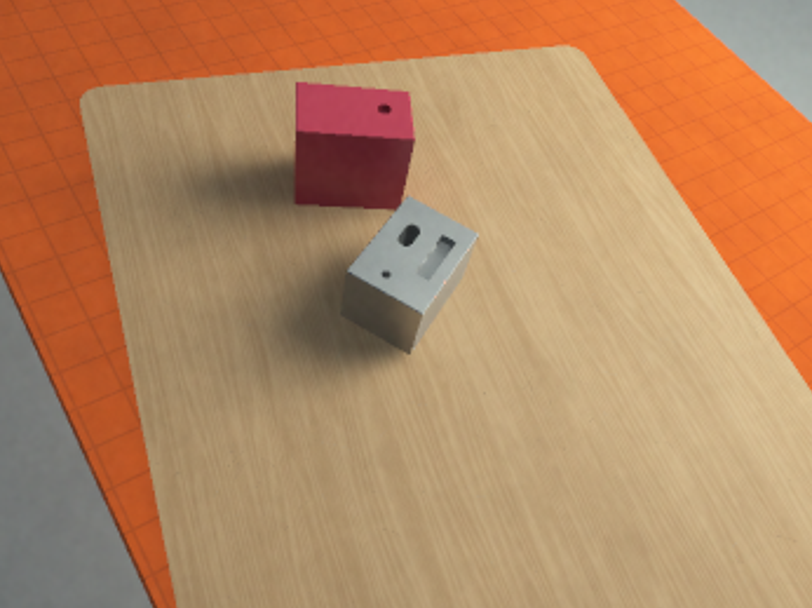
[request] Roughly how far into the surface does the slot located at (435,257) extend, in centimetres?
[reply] 0.6
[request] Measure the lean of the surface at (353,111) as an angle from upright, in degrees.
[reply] 90
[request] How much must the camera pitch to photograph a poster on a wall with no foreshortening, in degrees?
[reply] 55
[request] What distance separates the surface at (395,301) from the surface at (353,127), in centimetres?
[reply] 12.0
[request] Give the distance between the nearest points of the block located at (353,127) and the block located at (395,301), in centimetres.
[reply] 3.0
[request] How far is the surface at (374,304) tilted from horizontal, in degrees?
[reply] 89
